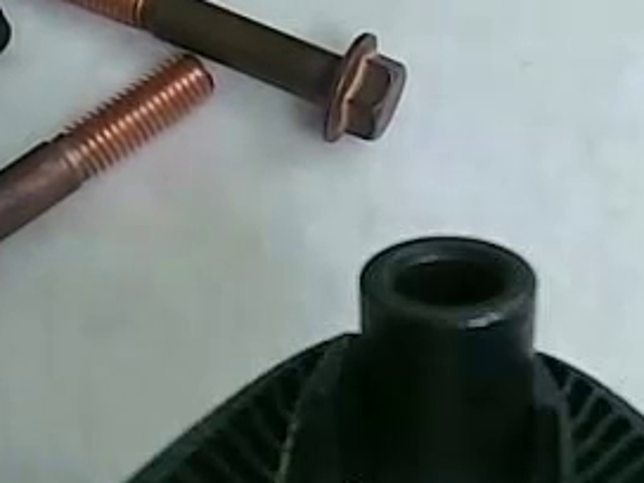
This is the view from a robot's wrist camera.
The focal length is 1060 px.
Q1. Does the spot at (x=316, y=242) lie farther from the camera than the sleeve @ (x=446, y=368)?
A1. yes

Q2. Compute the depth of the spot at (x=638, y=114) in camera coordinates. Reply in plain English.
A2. The distance between the lens and the spot at (x=638, y=114) is 204 mm.

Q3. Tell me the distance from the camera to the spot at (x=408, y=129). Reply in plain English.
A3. The spot at (x=408, y=129) appears at a camera distance of 201 mm.

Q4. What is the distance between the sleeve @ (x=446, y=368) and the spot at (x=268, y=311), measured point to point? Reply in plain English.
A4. The segment joining the sleeve @ (x=446, y=368) and the spot at (x=268, y=311) has a length of 76 mm.

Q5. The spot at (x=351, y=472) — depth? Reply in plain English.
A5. The spot at (x=351, y=472) lies at roughly 131 mm from the camera.

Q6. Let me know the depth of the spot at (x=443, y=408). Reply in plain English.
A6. The spot at (x=443, y=408) is at a depth of 120 mm.

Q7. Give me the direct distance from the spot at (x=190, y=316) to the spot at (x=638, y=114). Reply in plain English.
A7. The straight-line distance between the spot at (x=190, y=316) and the spot at (x=638, y=114) is 93 mm.

